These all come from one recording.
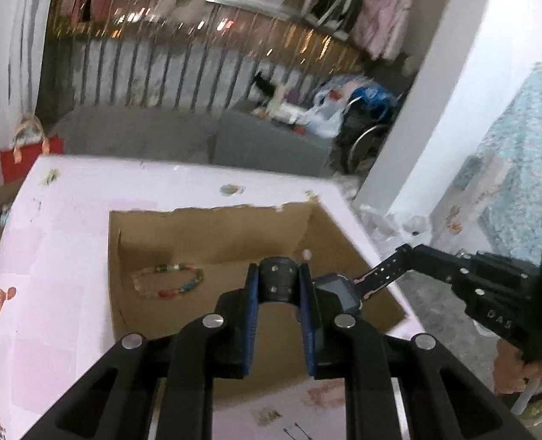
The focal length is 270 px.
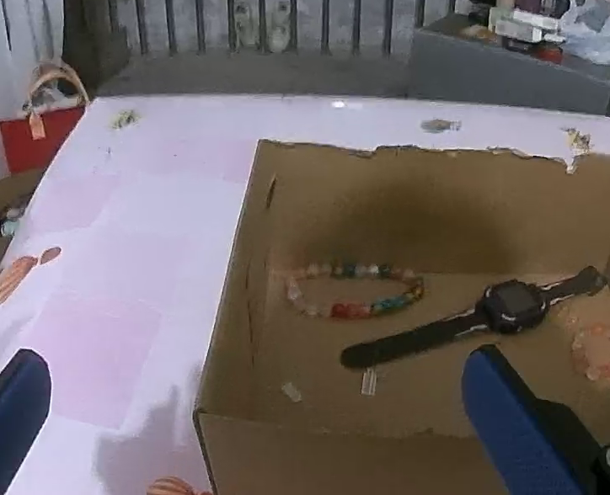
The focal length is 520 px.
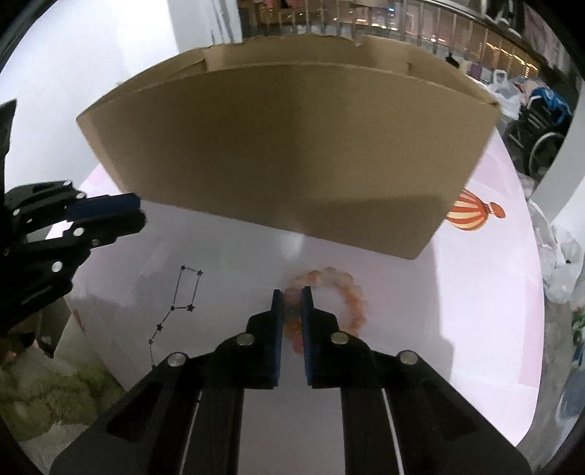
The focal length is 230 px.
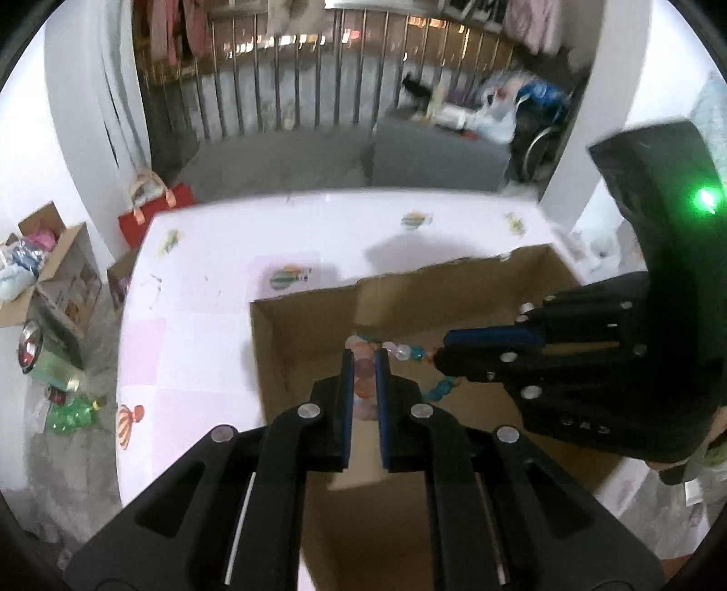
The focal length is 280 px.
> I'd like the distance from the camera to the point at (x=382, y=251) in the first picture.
Around 134.3 cm.
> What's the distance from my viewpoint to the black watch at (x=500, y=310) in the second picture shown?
Maybe 35.9 cm.
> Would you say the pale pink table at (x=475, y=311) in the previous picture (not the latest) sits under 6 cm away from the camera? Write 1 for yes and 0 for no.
0
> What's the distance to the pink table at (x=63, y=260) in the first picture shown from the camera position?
Depth: 30.1 cm.
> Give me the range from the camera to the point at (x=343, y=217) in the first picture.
Depth: 61.6 cm.
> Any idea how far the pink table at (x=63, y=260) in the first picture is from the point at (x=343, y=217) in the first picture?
Roughly 58.0 cm.
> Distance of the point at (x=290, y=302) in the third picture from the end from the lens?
Approximately 38.3 cm.
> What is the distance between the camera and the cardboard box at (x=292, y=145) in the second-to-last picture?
Somewhere near 9.4 cm.
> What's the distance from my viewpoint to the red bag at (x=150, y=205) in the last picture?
It's roughly 83.2 cm from the lens.
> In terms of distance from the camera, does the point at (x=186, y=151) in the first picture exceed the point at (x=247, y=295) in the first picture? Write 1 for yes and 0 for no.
1
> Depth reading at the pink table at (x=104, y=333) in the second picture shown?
Its depth is about 35.4 cm.
